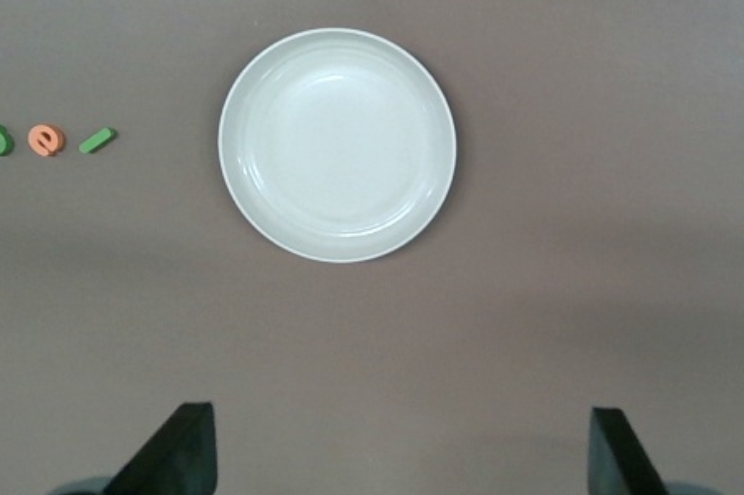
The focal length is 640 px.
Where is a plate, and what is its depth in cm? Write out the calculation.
Pixel: (338, 137)
Edge pixels: (219, 145), (455, 145)
Size in pixels = 455 − 219 = 236 px
Actual size ≈ 19.8 cm
Depth = focal length × actual size / size in pixels = 640 × 19.8 / 236 = 53.7 cm
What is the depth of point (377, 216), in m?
0.566
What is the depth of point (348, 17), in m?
0.537
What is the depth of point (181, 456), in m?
0.130
